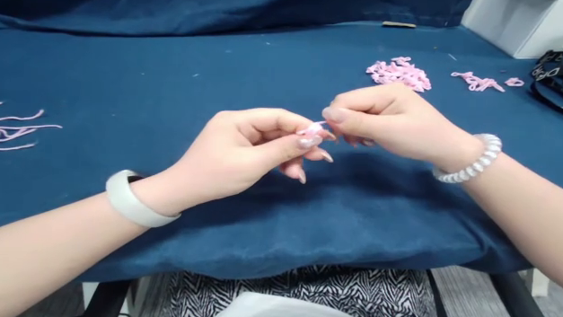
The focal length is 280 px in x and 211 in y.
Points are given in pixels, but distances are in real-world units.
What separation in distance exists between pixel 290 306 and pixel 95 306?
22.0 centimetres

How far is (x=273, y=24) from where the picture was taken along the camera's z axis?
25.32 inches

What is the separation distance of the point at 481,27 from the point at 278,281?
2.603 feet

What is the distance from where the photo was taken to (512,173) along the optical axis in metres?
0.198

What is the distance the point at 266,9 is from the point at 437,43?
367 mm

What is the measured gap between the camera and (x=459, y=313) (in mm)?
797

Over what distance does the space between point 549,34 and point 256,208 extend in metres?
0.634

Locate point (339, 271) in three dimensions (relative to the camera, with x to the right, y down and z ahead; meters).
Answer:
(0.088, 0.227, 0.421)

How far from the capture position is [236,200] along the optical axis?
0.887ft

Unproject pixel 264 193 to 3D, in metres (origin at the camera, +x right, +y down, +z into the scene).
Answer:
(-0.016, 0.046, 0.275)

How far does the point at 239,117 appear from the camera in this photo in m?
0.194

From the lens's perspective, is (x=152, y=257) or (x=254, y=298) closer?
(x=152, y=257)

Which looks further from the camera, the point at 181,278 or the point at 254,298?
the point at 181,278

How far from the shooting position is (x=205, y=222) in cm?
25.4

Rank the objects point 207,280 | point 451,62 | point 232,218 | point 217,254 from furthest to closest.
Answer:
point 451,62, point 207,280, point 232,218, point 217,254

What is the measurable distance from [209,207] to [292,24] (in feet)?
2.006

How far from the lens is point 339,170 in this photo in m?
0.296

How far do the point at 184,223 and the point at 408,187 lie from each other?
0.710 ft

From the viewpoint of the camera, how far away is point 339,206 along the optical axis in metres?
0.259

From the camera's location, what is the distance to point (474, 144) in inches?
7.70

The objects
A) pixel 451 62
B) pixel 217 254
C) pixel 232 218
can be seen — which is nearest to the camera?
pixel 217 254

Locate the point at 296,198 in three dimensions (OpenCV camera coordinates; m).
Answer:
(0.014, 0.051, 0.269)

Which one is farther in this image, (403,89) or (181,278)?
(181,278)
